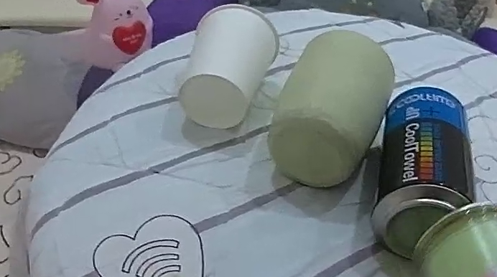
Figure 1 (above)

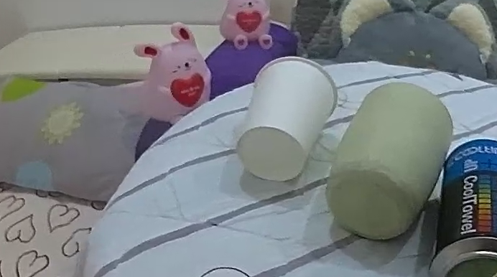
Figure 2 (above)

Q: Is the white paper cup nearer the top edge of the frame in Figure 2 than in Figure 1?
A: no
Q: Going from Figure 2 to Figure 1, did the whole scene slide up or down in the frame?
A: up
